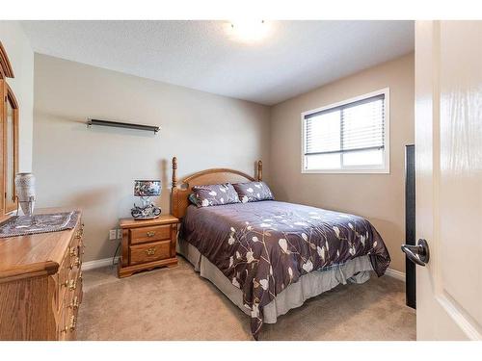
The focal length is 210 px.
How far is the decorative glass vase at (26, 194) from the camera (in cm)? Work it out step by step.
Opposite edges: (24, 172), (26, 215)
True span ≈ 27.0 cm
Apparent span = sqrt((26 - 24)^2 + (215 - 172)^2) = 43 px
Depth = focal length * true span / apparent span = 210 * 27.0 / 43 = 131.9 cm
